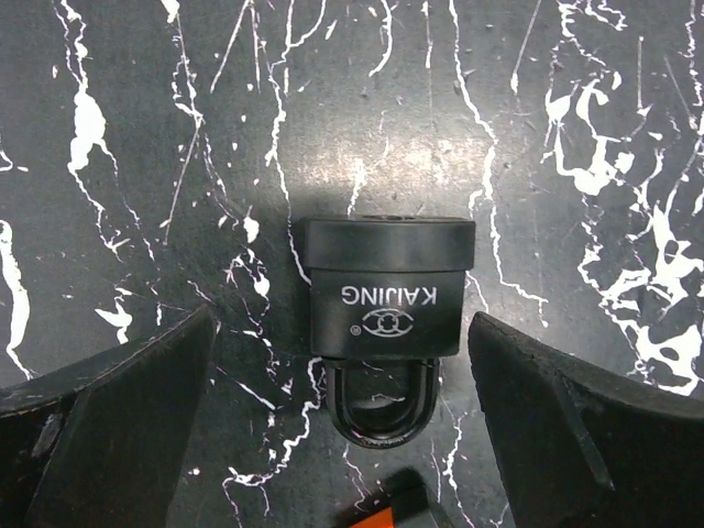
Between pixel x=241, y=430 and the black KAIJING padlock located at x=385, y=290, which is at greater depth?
Pixel x=241, y=430
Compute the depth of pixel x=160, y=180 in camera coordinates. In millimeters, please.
About 158 millimeters
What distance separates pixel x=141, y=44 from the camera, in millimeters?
About 152 millimeters
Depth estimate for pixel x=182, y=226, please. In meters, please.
About 0.161 meters
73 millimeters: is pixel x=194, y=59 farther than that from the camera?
Yep
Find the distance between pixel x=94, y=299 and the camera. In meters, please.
About 0.163 meters
